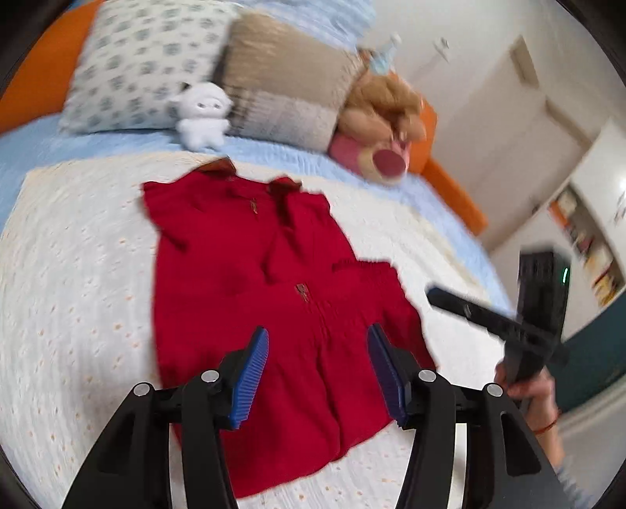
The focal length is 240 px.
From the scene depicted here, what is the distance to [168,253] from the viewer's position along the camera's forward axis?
0.829ft

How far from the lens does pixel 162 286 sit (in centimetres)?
22.6

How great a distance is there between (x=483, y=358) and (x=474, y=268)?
0.376m

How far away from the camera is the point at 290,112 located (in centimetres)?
52.3

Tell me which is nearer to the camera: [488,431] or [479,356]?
[488,431]

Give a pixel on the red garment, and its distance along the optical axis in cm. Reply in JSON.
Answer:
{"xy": [250, 282], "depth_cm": 28.6}

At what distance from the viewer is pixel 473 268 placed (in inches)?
27.94

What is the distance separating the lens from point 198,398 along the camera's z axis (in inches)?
2.53

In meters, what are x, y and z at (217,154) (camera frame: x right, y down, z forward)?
(-0.216, -0.254, 0.459)

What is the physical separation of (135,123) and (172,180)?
250mm

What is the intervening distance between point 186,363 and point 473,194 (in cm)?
275.1

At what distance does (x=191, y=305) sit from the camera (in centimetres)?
23.3

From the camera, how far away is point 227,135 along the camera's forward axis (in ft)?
1.756

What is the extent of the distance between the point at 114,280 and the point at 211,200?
18.9 cm

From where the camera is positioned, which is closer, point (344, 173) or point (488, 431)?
point (488, 431)

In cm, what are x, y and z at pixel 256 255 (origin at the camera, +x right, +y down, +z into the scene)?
(-7.8, -1.9, 31.8)

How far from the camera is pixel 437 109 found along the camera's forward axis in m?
1.172

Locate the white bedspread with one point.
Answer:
(78, 274)

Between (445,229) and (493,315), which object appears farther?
(445,229)
